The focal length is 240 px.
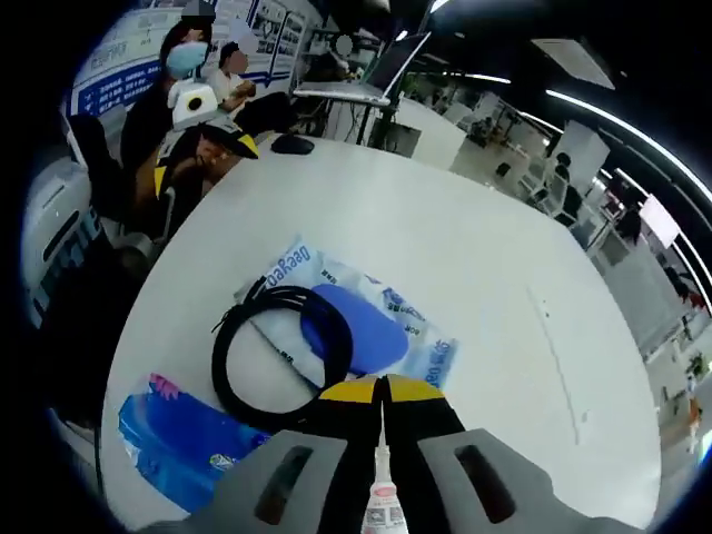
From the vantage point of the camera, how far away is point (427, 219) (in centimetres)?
43.5

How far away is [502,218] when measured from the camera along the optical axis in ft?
1.872

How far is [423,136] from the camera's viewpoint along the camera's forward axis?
5.975ft

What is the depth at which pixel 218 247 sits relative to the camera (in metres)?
0.255

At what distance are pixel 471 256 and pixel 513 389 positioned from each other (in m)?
0.234

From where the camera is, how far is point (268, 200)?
35.4cm

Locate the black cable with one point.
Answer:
(278,350)

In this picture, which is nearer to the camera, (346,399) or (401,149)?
(346,399)

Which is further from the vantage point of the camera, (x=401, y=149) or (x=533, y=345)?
(x=401, y=149)

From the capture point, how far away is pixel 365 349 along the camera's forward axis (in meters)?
0.204

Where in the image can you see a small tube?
(384, 495)

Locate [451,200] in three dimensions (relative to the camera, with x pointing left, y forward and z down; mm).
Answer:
(-171, 539, -169)

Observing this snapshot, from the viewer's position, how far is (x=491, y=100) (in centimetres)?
374.1

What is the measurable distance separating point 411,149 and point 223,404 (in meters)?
2.152

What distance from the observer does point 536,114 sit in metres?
3.387

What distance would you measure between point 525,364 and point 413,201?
36.7 centimetres

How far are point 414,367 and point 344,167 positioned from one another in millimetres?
476

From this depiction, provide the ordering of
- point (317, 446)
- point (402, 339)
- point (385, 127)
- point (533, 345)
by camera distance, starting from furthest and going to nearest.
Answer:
point (385, 127) → point (533, 345) → point (402, 339) → point (317, 446)

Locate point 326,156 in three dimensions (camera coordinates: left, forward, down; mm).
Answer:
(141, 558, -300)
